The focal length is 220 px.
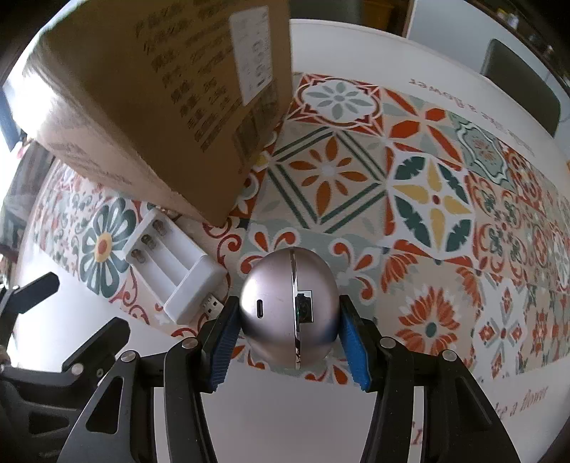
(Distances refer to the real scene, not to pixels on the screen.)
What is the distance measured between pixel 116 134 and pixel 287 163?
0.125 metres

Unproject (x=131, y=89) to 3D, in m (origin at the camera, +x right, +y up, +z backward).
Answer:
(-0.048, 0.048, -0.042)

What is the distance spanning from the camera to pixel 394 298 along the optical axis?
0.411 feet

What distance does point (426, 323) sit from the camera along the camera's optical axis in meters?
0.118

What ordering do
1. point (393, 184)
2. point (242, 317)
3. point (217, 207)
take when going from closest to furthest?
point (242, 317) < point (217, 207) < point (393, 184)

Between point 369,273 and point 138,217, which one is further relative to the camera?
point 138,217

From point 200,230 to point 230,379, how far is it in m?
0.102

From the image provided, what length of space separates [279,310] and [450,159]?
0.202 m

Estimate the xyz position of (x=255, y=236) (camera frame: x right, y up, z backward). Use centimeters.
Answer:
(-2.1, 0.6, -14.2)

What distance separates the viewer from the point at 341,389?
0.111 m

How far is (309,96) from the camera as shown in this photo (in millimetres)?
183

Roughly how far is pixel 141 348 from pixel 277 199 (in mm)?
150

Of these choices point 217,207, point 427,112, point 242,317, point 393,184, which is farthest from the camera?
point 427,112

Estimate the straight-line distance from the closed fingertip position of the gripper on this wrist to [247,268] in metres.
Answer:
0.035

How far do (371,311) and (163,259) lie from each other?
0.461ft

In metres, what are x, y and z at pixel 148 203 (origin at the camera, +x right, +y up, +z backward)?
(-0.119, 0.035, -0.157)

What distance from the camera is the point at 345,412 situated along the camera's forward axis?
10.6 cm

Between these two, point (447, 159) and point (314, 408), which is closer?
point (314, 408)

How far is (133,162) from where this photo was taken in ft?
0.223

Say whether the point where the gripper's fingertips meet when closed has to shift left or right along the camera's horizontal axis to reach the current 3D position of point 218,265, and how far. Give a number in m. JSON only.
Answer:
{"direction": "left", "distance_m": 0.042}

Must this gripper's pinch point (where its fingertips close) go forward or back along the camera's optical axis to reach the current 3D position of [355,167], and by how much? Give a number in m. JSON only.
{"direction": "forward", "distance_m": 0.025}

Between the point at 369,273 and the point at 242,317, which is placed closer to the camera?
the point at 242,317

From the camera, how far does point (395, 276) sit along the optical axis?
0.129 m

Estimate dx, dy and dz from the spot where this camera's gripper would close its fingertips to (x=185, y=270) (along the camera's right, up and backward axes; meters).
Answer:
(-0.067, 0.020, -0.001)

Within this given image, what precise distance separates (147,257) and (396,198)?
0.185 meters

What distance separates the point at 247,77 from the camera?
0.091m

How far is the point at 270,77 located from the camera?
113 mm
